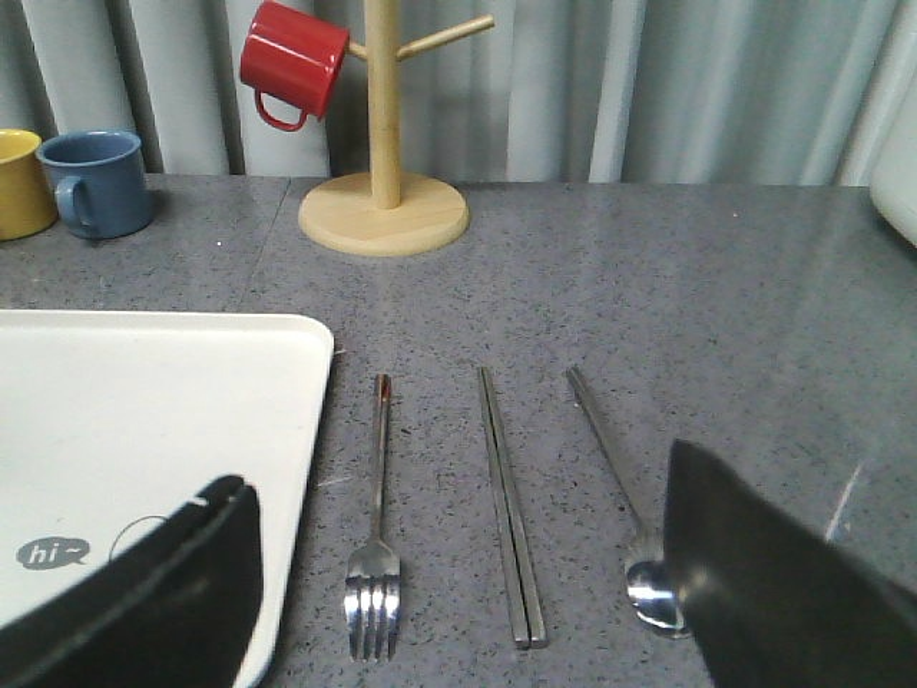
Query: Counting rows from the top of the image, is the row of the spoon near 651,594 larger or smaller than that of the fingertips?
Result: Larger.
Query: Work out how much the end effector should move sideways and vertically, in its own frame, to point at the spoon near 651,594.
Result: 85 mm right / 155 mm down.
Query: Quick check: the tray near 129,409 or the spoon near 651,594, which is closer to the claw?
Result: The spoon.
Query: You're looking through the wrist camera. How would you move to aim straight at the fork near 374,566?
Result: 40 mm left / 144 mm down.
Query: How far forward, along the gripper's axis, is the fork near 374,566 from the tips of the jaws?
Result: Roughly 165 mm.
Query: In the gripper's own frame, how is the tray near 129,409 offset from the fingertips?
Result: 192 mm left / 116 mm down / 267 mm forward.
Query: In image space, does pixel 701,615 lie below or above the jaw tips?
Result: Below.
